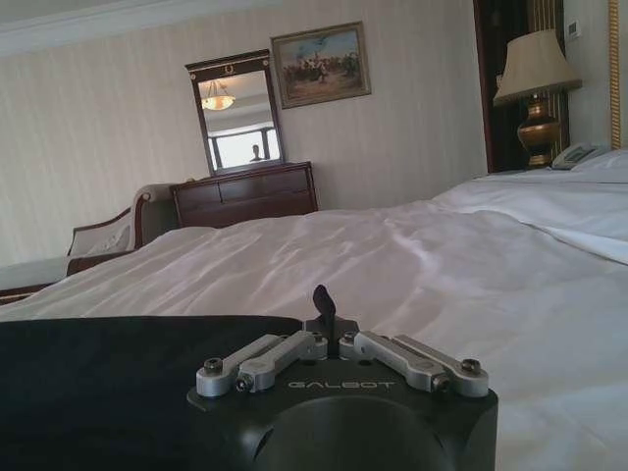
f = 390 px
Can you see whether the surface at (466, 67) or the surface at (533, 373) is farther from the camera? Tell me briefly.
the surface at (466, 67)
Measure the surface at (533, 373) to the surface at (353, 287), straight line. Tell me briefly.
Just about 0.29 m.
Tell me the distance from the viewpoint to the surface at (553, 365). Tell me briefly.
Depth: 0.30 m.
Tell which is farther away: the surface at (48, 203) or the surface at (353, 287). Tell me briefly.
I'd go with the surface at (48, 203).
From this vantage point, how far off is the surface at (35, 47)? Tell me briefly.
Roughly 3.41 m from the viewpoint.
The surface at (258, 38): more than 1.7 m from the lens or not?
yes
Find the real distance, not the image one, between the surface at (258, 38) and the surface at (553, 365). Tell me briefly.
About 3.63 m apart.
